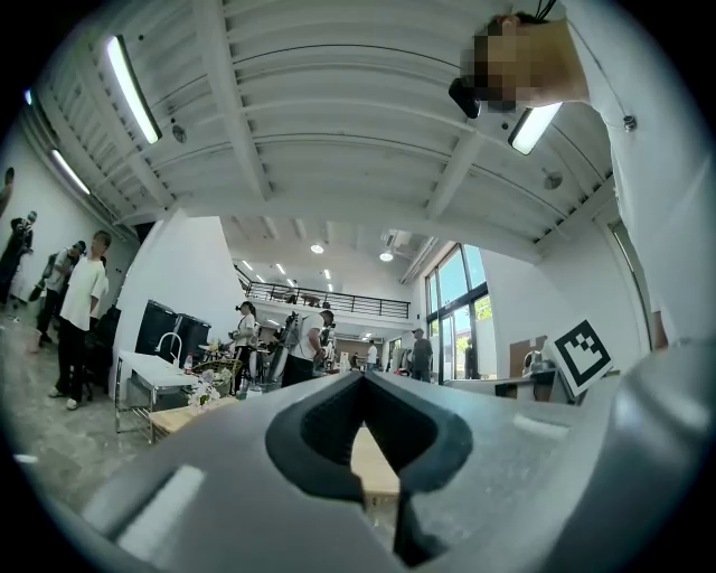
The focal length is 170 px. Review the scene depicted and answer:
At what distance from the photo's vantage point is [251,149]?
3.745 feet

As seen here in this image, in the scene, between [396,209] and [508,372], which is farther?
[508,372]

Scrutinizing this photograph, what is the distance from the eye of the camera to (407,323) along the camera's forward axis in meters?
6.955

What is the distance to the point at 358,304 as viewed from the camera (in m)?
7.056

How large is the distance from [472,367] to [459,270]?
2740 millimetres

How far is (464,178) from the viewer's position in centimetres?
131.2

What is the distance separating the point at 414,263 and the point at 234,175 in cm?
602.8

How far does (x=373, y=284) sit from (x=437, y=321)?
10.416ft

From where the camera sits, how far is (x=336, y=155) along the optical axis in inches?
51.44

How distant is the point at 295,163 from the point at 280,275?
278.78 inches

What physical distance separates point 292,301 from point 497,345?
22.973 ft

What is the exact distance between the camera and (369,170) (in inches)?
56.39

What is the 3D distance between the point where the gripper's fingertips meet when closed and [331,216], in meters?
1.842

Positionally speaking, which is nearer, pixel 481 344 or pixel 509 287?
pixel 509 287

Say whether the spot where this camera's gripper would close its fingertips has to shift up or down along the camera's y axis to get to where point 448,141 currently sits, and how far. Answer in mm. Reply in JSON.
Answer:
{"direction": "up", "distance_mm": 1275}

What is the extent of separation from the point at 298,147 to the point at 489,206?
6.819ft

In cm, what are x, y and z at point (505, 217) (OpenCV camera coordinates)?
(175.9, -85.7, 159.4)

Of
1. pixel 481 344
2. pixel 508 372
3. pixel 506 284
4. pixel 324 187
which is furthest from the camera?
pixel 481 344

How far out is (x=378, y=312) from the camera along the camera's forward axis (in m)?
7.042

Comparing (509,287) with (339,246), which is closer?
(509,287)

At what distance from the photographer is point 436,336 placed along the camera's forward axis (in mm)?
5298

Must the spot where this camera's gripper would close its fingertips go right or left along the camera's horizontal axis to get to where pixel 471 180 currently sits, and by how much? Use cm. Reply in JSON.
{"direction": "right", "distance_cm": 107.9}

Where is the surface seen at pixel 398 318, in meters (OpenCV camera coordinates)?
(1.631, 1.294, 6.999)

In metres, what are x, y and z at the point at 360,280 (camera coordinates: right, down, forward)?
(0.019, -0.335, 7.373)

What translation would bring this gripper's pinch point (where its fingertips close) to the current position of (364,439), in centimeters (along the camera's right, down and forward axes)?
(1.6, 90.8, 74.9)

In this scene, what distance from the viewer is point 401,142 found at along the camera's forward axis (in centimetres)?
113.9

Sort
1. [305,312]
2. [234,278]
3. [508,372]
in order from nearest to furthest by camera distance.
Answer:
[508,372] → [234,278] → [305,312]
